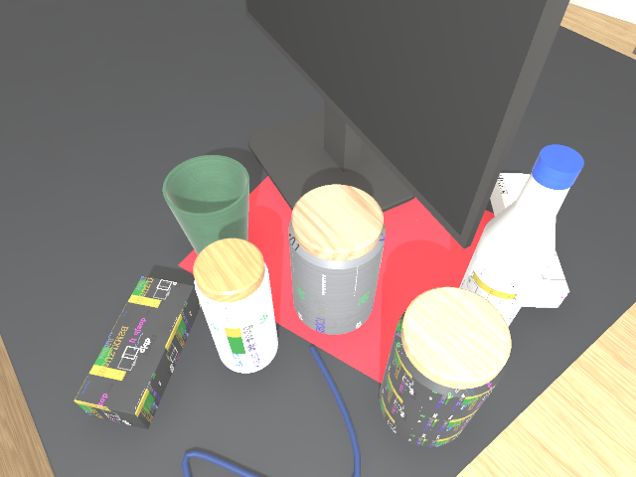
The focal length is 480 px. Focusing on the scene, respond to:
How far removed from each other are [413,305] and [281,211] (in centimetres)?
29.9

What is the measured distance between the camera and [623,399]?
1285 mm

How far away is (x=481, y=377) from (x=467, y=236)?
0.485 ft

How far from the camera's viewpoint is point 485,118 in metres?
0.35

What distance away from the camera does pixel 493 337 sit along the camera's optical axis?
1.121 ft

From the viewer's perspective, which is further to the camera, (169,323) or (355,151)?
(355,151)

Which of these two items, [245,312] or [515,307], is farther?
[515,307]

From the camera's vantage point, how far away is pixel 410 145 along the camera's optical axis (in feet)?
1.50

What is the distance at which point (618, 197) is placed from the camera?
635 mm

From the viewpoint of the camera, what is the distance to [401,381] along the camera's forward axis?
1.197 ft

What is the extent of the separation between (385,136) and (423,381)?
0.26 metres

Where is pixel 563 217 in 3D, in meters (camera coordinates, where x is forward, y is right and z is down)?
(0.613, 0.317, -0.028)

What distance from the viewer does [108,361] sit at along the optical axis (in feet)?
1.46

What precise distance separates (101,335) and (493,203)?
49.5cm

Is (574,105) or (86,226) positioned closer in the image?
(86,226)

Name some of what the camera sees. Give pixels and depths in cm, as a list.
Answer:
- jar [238, 303]: 37.9 cm
- monitor [405, 97]: 43.6 cm
- bottle [523, 235]: 37.8 cm
- cup [209, 195]: 56.6 cm

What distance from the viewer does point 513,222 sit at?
0.38m

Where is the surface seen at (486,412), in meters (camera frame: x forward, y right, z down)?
(0.455, 0.161, 0.167)
